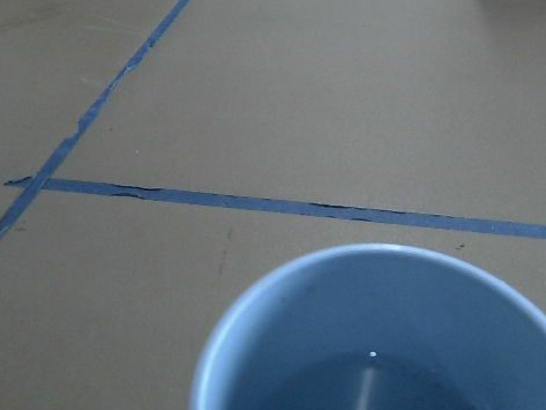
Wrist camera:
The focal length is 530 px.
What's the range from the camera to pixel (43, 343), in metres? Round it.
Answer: roughly 0.24 metres
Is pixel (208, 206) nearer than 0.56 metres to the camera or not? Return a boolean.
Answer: true
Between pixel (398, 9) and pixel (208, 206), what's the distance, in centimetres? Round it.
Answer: roughly 31 centimetres
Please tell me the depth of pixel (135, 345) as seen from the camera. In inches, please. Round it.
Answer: roughly 9 inches
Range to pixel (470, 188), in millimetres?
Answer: roughly 306 millimetres
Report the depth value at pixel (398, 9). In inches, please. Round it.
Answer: roughly 20 inches
